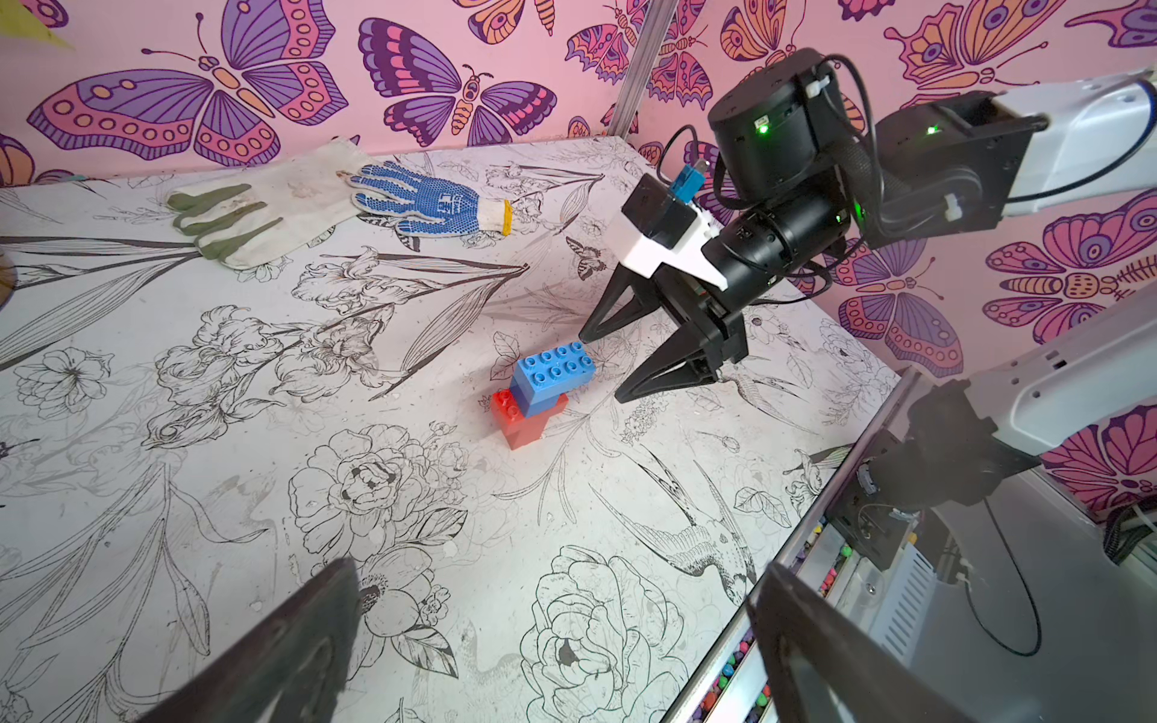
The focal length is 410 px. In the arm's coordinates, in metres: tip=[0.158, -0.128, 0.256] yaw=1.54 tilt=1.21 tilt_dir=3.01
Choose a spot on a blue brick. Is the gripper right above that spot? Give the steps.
Blue brick: pixel (556, 370)
Spot straight below the gripper: (462, 684)
Offset right in the image ≈ 0.038 m
Offset up in the image ≈ 0.188 m
Image right, in the arm's axes = (cos(yaw), sin(yaw)) = (cos(1.54), sin(1.54)) = (0.031, 1.000)
Image up, in the arm's axes = (-sin(yaw), cos(yaw)) = (-1.000, 0.031)
Move = offset right × image right + offset up × image up = 0.038 × (0.031, 1.000) + 0.188 × (-1.000, 0.031) = (-0.187, 0.044) m
New position = tip + move = (0.158, -0.128) + (-0.187, 0.044) = (-0.029, -0.084) m
Distance to move = √((-0.187)² + 0.044²) = 0.192 m
Lined up (within 0.02 m)? 0.192 ≥ 0.02, so no
